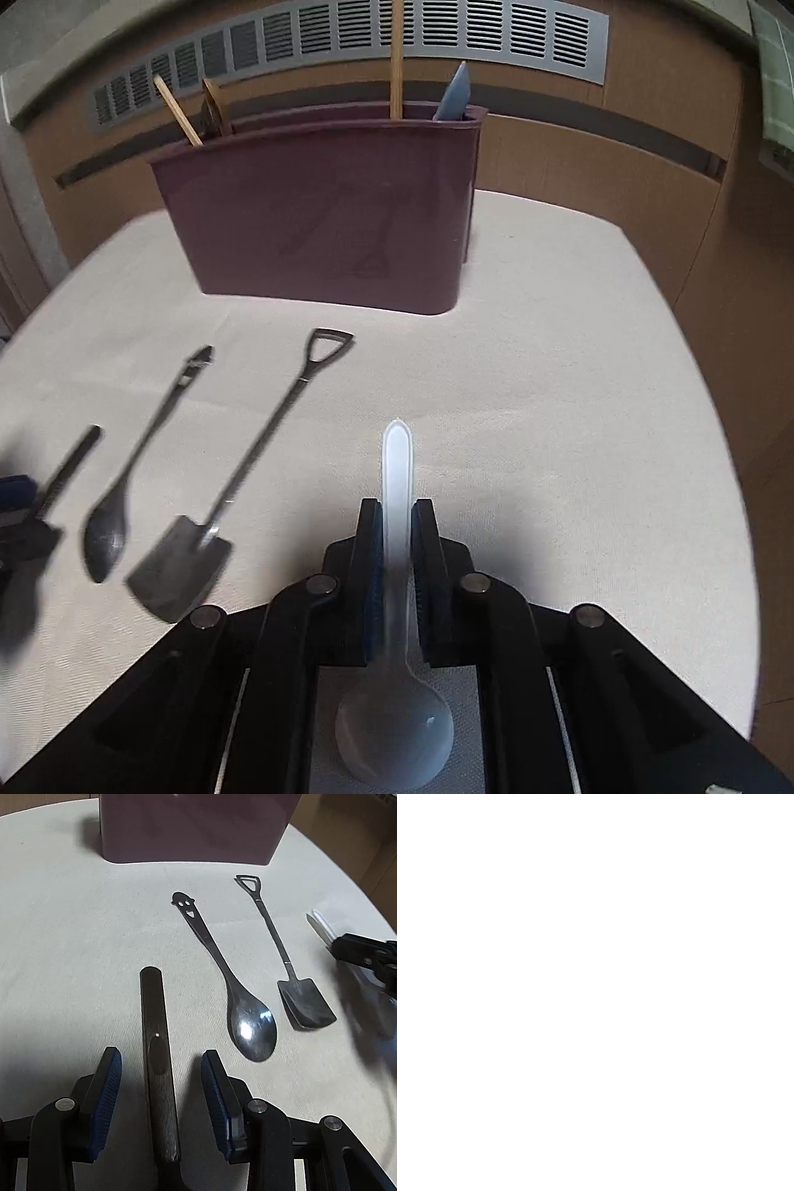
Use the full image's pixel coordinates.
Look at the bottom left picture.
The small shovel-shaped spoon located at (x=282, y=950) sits 0.191m from the camera.
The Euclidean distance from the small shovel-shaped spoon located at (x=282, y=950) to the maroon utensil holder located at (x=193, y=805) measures 0.136m.
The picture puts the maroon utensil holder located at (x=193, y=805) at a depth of 0.173m.
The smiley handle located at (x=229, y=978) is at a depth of 0.165m.
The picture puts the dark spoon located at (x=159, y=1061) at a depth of 0.127m.
